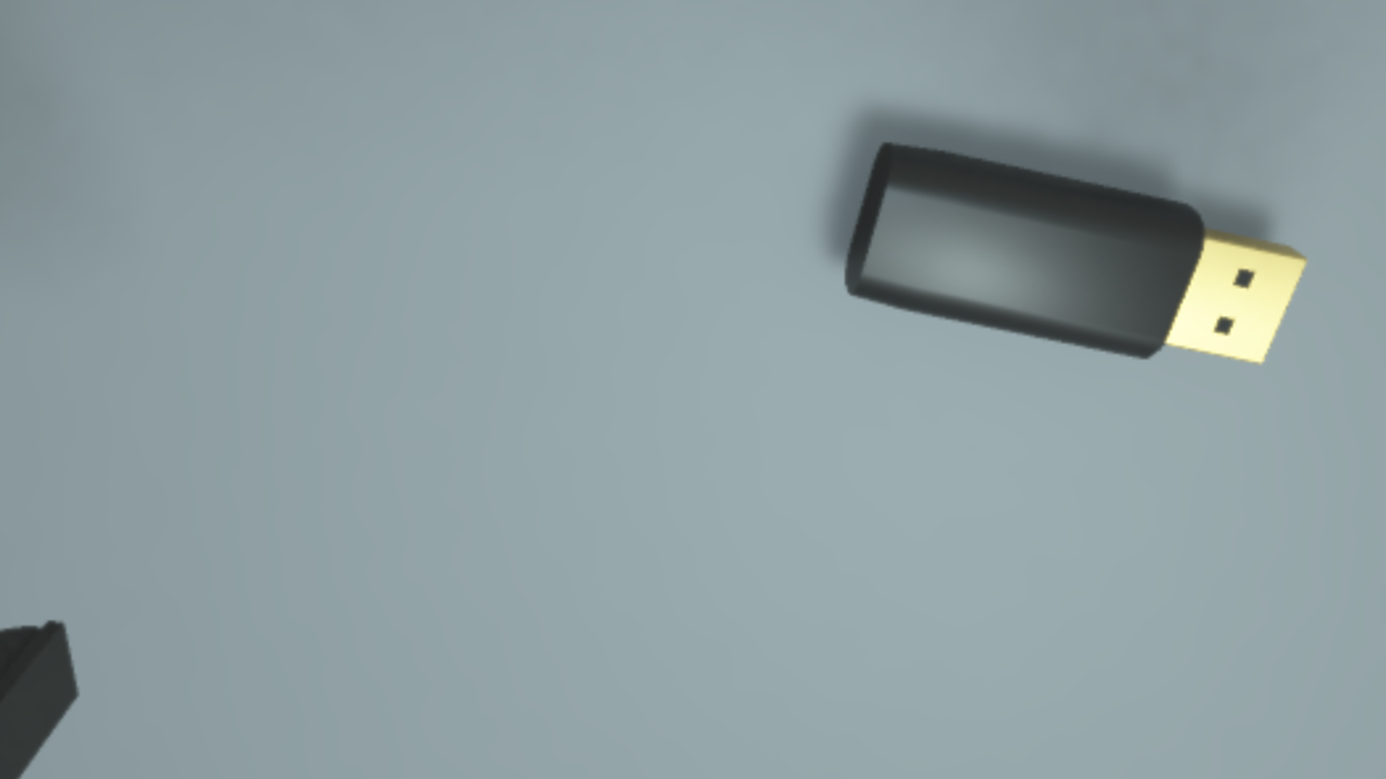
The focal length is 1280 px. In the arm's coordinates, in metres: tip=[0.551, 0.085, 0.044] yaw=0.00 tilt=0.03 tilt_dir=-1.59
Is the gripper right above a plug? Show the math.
Plug: pixel (1062, 260)
Where the gripper would land: (754, 385)
Error right in the image ~ 0.030 m
Error up in the image ~ 0.018 m
Image right, in the arm's axes = (cos(yaw), sin(yaw)) = (cos(0.00), sin(0.00)) = (1.000, 0.000)
Image up, in the arm's axes = (-sin(yaw), cos(yaw)) = (0.000, 1.000)
Move = error right * image right + error up * image up = 0.030 * (1.000, 0.000) + 0.018 * (0.000, 1.000) = (0.030, 0.018) m
New position = tip + move = (0.551, 0.085) + (0.030, 0.018) = (0.581, 0.103) m
Length of the move = sqrt(0.030**2 + 0.018**2) = 0.035 m
Lined up (within 0.02 m)? 0.035 >= 0.02, so no
